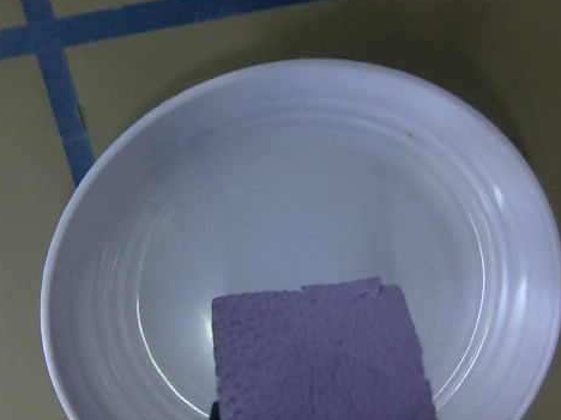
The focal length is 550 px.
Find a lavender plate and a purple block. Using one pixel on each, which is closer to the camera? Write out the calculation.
Lavender plate: at (283, 160), depth ≈ 21.3 cm
Purple block: at (320, 365), depth ≈ 13.9 cm
Comparison: 13.9 < 21.3
Answer: purple block
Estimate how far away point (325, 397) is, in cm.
13.1
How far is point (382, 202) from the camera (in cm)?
22.2
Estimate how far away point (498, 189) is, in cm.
21.2
